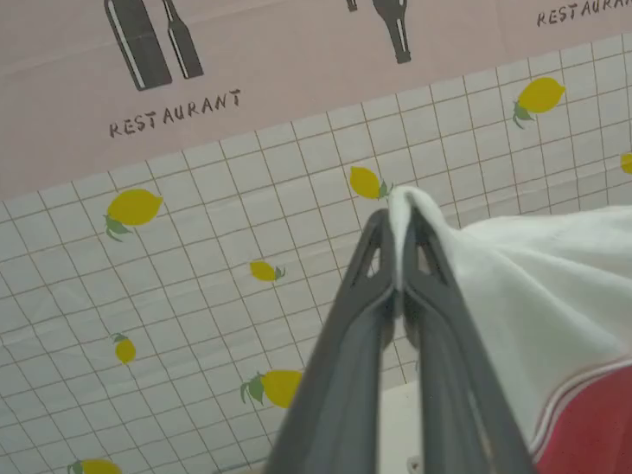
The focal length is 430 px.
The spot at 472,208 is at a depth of 24.0 inches.
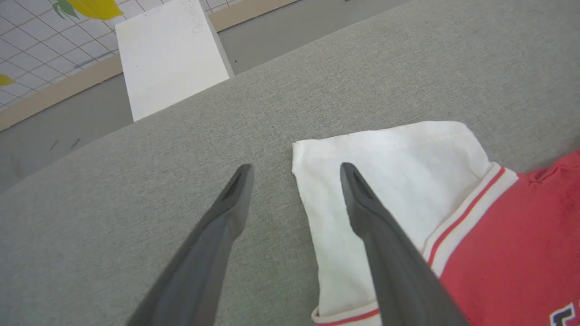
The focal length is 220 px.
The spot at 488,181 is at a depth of 6.0 inches.
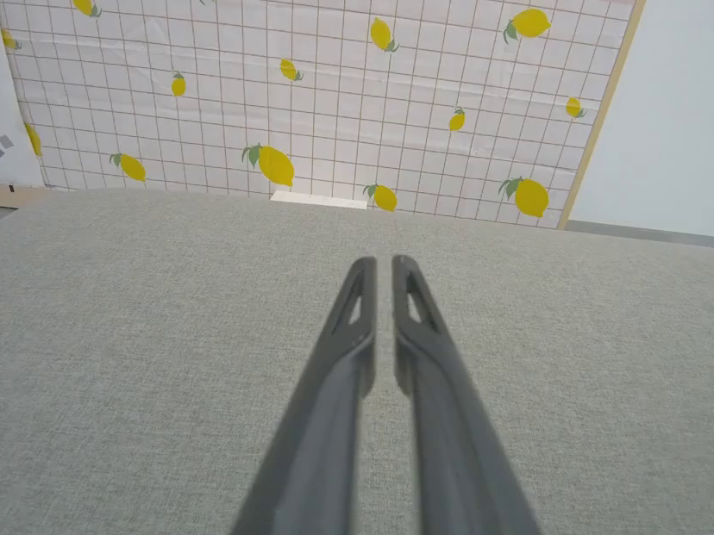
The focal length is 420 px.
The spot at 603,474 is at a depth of 8.4 inches.
